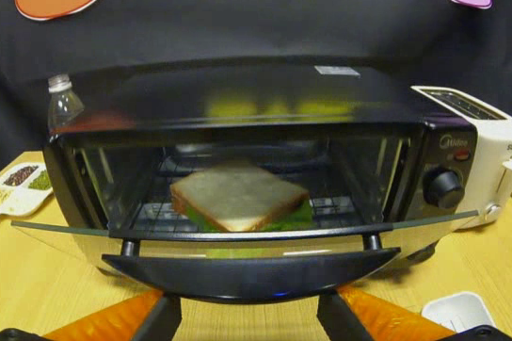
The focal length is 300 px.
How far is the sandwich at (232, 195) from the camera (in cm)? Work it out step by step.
Real size ≈ 13.2 cm
Opposite edges: (172, 195), (309, 195)
Size in pixels = 309 - 172 = 137 px
Distance = focal length × real size / size in pixels = 300 × 13.2 / 137 = 28.9 cm
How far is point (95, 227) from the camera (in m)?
0.225
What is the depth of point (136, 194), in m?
0.300
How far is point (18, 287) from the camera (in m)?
0.243
